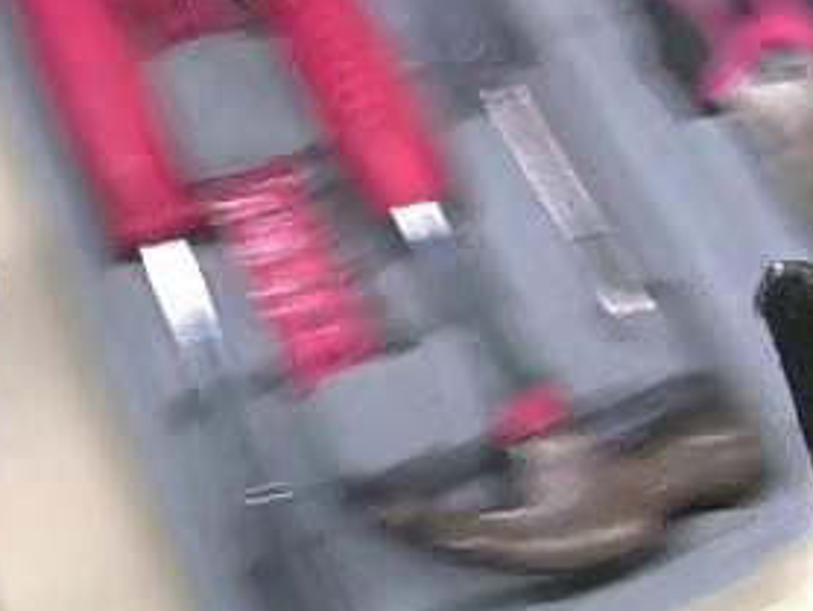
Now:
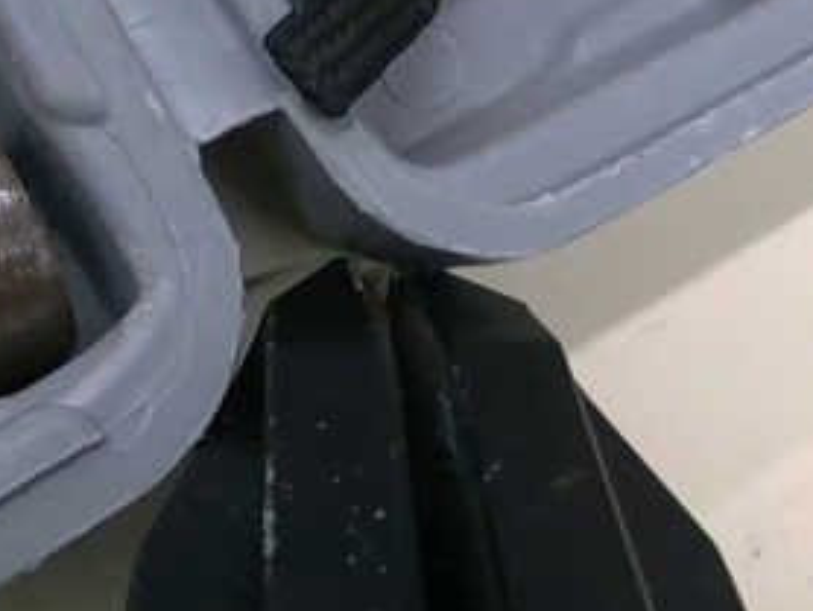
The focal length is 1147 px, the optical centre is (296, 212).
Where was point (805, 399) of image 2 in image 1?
out of view
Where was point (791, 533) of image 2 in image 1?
out of view
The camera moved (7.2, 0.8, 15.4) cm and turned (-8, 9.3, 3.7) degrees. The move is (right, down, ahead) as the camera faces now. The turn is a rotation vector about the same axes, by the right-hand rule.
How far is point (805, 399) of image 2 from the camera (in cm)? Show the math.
In image 1: out of view, so can't triangulate
Depth ≈ 10.7 cm
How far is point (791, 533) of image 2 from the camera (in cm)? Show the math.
In image 1: out of view, so can't triangulate
Depth ≈ 10.3 cm
